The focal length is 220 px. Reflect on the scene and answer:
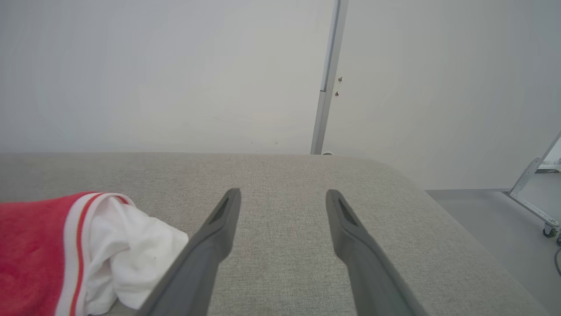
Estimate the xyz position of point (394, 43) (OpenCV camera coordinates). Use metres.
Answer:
(0.304, -0.302, 0.572)

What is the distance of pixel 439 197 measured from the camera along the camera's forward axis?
976mm

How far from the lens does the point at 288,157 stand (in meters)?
0.41

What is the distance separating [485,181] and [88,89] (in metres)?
1.40

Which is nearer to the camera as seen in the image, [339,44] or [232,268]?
[232,268]

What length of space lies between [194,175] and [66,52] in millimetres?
395

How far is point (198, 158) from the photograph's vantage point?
1.222ft

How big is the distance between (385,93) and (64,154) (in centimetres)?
75.0

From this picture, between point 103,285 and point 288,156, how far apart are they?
31.2cm

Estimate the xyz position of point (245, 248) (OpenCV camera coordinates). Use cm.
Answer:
(-3.5, 9.0, 21.6)

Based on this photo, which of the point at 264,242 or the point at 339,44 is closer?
the point at 264,242

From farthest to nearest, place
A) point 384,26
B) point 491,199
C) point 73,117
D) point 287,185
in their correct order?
point 491,199
point 384,26
point 73,117
point 287,185

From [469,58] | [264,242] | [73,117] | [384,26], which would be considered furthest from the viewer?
[469,58]

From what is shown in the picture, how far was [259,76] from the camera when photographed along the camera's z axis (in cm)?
50.9

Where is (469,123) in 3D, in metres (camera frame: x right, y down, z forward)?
(0.662, -0.120, 0.748)

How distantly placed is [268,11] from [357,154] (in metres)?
0.48

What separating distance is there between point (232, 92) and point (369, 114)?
40.9 centimetres

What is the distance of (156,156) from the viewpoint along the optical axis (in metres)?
0.37

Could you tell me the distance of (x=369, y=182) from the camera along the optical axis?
1.195ft

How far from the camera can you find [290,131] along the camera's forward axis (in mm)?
585

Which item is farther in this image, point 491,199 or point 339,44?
point 491,199

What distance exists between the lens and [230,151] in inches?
22.71

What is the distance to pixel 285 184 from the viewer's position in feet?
1.06
